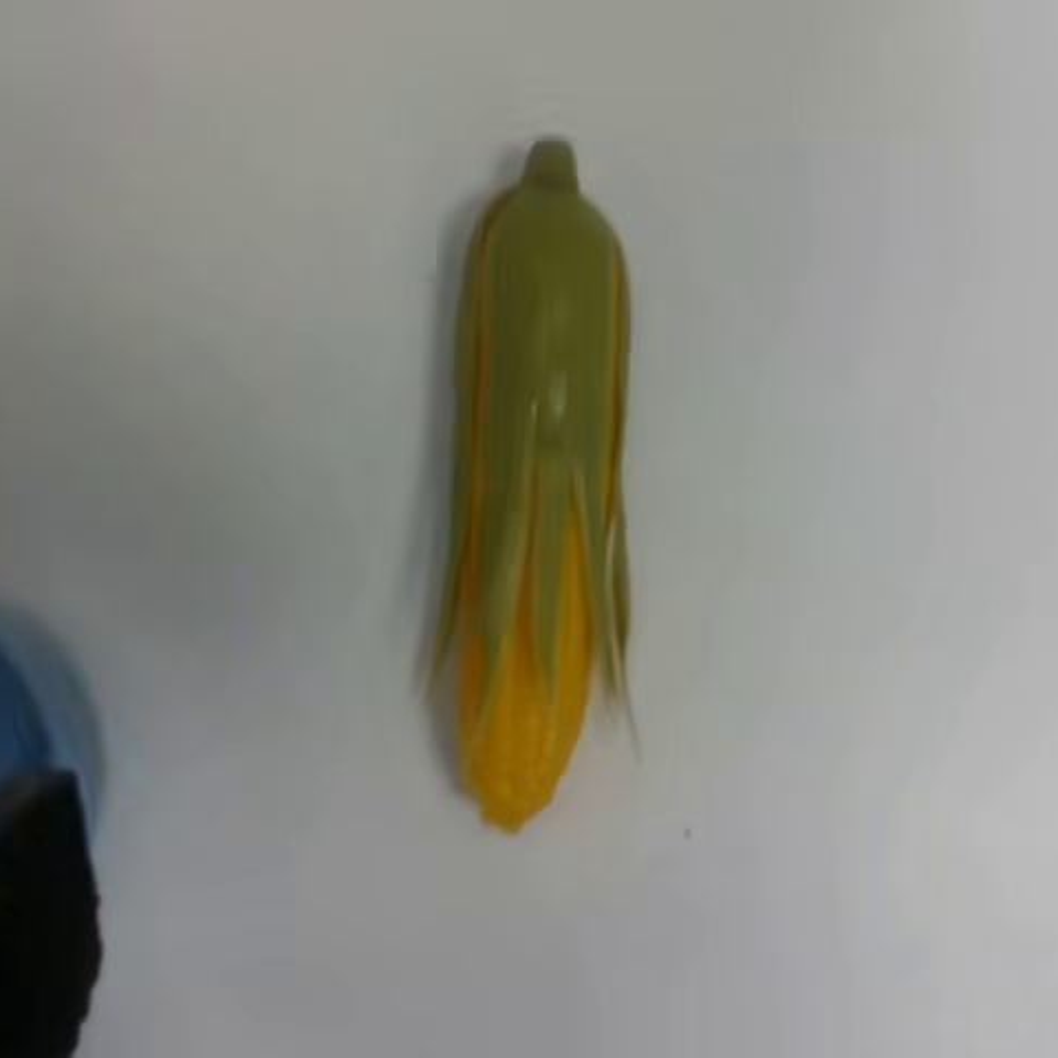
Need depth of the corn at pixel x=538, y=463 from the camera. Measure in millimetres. 369 mm.
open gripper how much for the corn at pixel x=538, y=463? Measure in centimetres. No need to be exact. 5 cm.
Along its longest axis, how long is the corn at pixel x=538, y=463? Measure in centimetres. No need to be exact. 20 cm.
